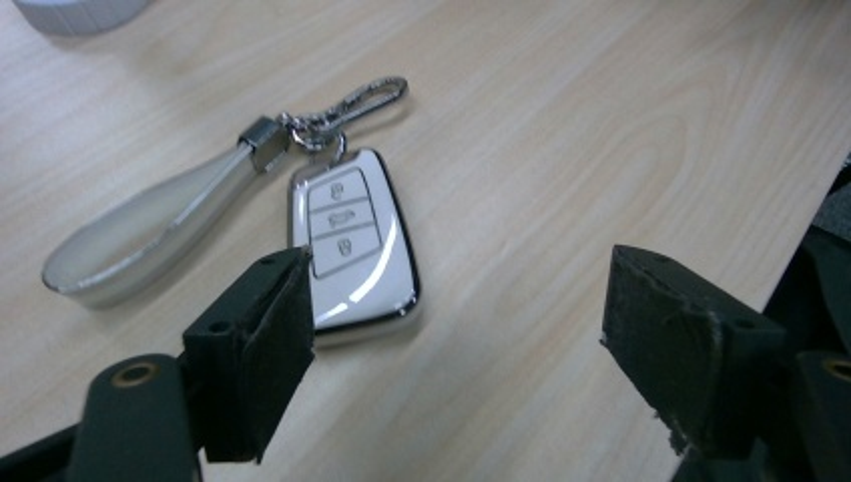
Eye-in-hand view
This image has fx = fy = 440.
Side to side, the width of the pale loop strap seen at (x=123, y=250) is about 26 millimeters.
The Euclidean distance from the white key fob seen at (x=346, y=221) to the pale loop strap seen at (x=123, y=250) measures 72 millimeters.
From the viewpoint of this photo, the pale loop strap seen at (x=123, y=250) is 140 millimeters away.
